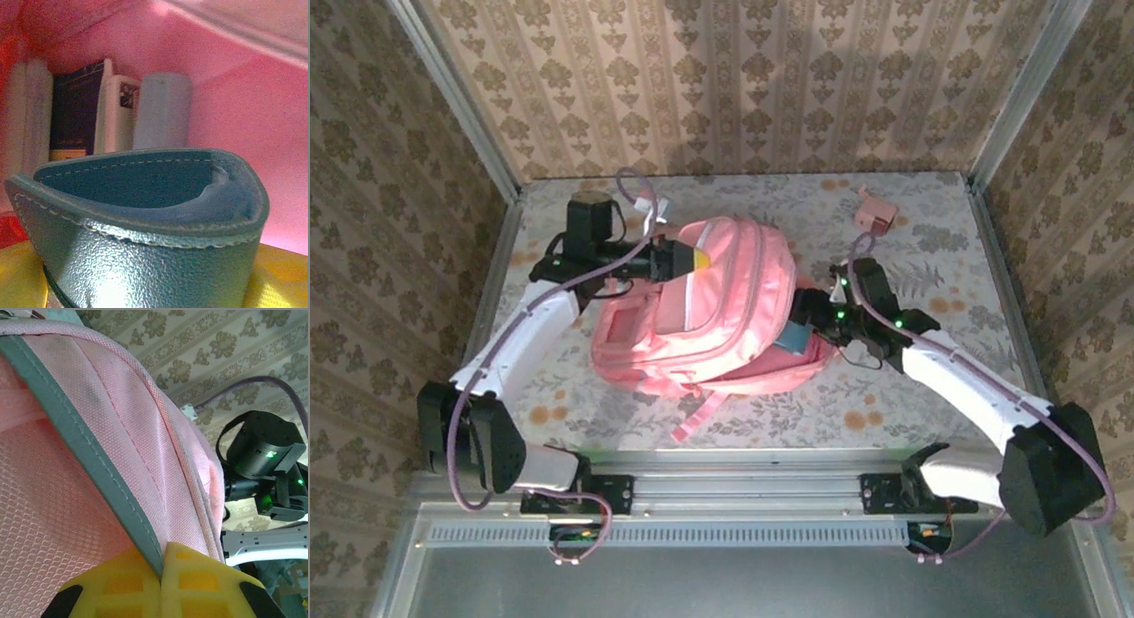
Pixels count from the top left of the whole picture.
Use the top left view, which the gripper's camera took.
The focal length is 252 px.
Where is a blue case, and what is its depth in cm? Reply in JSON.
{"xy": [143, 225], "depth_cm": 5.3}
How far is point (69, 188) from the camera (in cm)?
9.5
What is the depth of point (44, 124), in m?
0.272
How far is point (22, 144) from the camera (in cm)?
27.7
